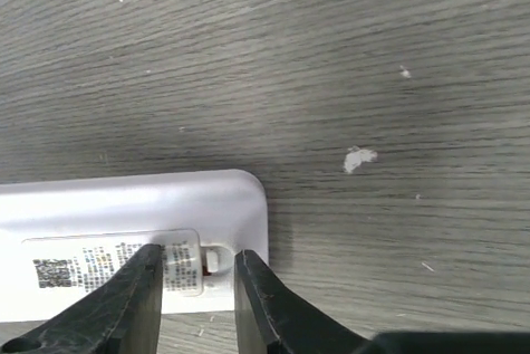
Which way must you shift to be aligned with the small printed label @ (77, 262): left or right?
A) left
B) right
A) left

